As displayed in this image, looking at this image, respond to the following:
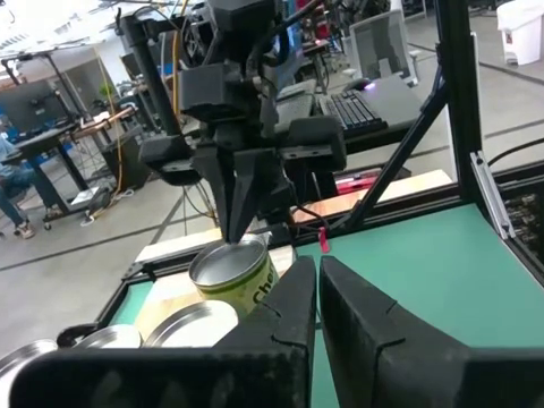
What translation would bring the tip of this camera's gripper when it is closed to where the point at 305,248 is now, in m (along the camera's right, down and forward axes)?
(0.051, 0.066, 0.595)

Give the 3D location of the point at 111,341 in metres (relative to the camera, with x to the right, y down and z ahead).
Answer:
(-0.111, 0.095, 0.255)

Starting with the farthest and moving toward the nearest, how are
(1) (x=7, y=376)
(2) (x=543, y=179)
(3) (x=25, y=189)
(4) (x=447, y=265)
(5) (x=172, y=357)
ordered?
(3) (x=25, y=189), (2) (x=543, y=179), (4) (x=447, y=265), (1) (x=7, y=376), (5) (x=172, y=357)

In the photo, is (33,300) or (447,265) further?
(33,300)

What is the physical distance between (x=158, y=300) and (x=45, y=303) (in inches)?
115.41

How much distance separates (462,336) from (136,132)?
16.717 feet

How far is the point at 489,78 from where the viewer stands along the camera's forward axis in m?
4.02

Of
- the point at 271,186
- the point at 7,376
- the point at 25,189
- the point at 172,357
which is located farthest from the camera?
the point at 25,189

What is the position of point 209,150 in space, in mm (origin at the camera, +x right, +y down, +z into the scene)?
(-55, -48, 328)

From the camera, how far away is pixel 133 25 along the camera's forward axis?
3.364 feet

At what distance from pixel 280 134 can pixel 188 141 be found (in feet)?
0.34

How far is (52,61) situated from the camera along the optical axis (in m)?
4.76

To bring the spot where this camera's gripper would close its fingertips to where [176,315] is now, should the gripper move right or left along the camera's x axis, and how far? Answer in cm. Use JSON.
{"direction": "left", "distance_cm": 7.9}

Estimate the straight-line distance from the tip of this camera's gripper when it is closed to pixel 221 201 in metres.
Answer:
0.21

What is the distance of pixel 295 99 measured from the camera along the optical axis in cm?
129.1

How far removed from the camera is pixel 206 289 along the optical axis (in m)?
0.28

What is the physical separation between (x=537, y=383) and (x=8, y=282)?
4224 millimetres

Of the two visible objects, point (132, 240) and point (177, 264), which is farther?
point (132, 240)

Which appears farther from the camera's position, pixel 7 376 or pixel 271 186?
pixel 271 186

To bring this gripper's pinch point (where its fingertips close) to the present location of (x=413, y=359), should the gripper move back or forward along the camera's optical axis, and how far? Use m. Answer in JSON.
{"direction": "back", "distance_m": 0.062}

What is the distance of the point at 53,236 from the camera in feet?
13.46

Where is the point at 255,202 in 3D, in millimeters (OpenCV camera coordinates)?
(-14, -1, 322)

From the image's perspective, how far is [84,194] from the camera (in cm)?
467.4

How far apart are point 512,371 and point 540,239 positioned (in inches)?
31.53

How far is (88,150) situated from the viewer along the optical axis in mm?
4956

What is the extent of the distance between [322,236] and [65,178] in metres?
5.17

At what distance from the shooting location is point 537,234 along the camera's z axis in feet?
2.20
